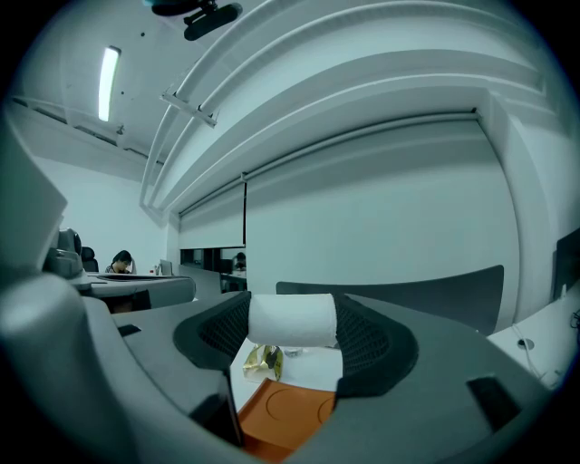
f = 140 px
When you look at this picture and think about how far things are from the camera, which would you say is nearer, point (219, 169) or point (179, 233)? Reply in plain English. Point (219, 169), by the look of it.
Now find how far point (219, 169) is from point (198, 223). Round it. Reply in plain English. Estimated: 98 cm.
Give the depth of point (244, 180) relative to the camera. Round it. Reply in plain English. That's 117 cm.
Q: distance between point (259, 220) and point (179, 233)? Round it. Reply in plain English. That's roughly 210 cm.
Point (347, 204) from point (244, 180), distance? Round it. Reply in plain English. The distance is about 91 cm.
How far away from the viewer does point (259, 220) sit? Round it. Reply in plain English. About 103 cm.
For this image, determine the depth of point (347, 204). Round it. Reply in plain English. I'd estimate 70 cm.
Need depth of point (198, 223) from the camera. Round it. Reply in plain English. Roughly 168 cm.
